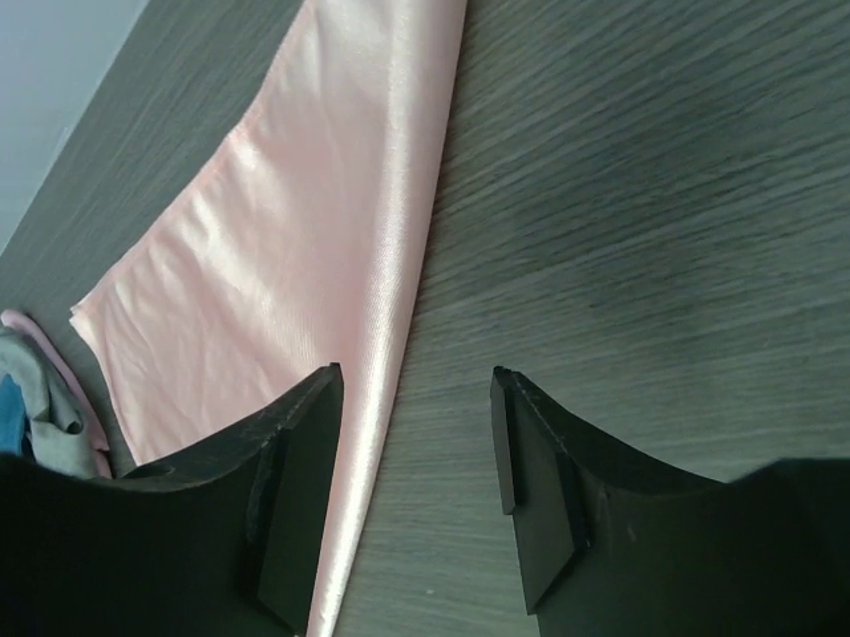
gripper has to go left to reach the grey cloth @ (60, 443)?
Yes.
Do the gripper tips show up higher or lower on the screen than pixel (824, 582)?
Higher.
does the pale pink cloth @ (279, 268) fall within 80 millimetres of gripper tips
No.
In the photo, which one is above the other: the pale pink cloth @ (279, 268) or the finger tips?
The pale pink cloth @ (279, 268).
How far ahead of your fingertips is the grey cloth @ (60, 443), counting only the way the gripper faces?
114 millimetres.
